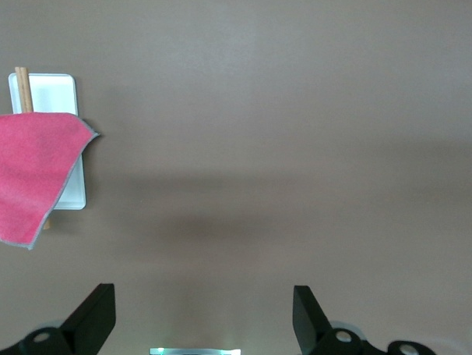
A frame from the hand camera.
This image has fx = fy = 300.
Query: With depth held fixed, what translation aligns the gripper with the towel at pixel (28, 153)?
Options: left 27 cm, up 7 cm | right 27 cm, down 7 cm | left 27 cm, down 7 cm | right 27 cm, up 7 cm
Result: left 27 cm, up 7 cm
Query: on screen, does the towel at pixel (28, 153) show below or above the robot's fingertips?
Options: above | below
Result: above
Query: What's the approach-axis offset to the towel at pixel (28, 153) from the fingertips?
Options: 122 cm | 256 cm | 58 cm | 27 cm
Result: 27 cm
